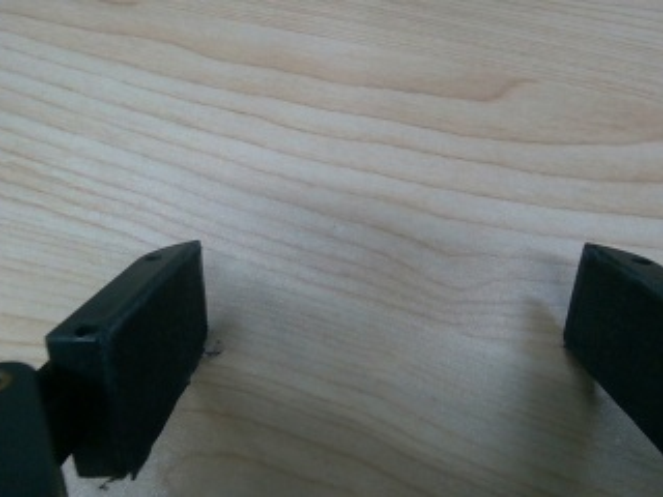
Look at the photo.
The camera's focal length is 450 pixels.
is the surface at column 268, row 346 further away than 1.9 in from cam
yes
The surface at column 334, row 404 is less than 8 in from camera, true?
yes
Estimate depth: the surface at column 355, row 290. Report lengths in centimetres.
10.5 cm.
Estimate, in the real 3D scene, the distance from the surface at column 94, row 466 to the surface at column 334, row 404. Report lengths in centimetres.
I get 4.5 cm.
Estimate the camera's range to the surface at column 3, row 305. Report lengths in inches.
Roughly 4.2 in.
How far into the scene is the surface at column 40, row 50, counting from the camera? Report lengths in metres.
Roughly 0.148 m from the viewpoint.
